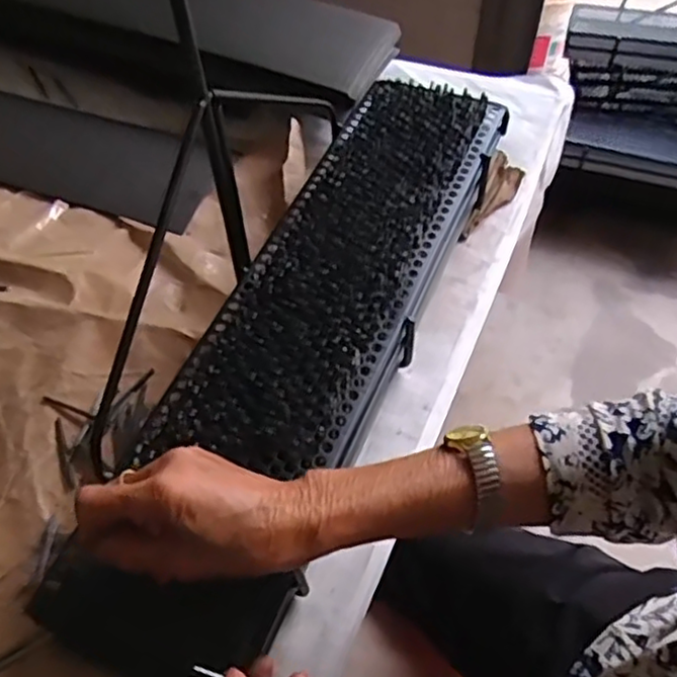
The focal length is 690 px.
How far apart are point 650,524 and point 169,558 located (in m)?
0.280

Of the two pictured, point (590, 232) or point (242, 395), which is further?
point (590, 232)

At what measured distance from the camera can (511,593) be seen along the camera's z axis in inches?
21.55

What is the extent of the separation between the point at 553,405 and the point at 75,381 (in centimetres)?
97.9

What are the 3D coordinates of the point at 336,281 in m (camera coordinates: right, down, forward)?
(-0.002, -0.045, 0.552)

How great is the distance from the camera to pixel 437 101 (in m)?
0.711

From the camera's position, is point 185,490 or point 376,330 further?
point 376,330

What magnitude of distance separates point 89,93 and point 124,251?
0.981 ft

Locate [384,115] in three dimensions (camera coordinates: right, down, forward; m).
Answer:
(0.045, -0.221, 0.697)

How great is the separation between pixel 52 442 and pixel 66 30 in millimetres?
564

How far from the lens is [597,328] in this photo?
1.431 metres

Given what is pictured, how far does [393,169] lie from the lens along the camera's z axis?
2.090ft

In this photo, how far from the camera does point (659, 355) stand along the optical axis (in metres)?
1.415

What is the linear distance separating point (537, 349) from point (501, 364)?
102 millimetres

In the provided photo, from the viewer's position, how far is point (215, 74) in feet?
2.540

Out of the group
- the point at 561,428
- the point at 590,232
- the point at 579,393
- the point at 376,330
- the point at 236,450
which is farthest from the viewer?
the point at 590,232

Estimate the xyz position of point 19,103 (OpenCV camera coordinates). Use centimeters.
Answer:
(-39.8, -29.2, 85.7)

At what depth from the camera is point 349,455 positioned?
0.488m

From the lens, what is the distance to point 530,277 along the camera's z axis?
1.439 meters

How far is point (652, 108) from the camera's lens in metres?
1.555

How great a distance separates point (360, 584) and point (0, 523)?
0.280 m

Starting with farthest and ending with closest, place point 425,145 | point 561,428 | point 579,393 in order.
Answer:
point 579,393 → point 425,145 → point 561,428

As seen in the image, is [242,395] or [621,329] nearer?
[242,395]
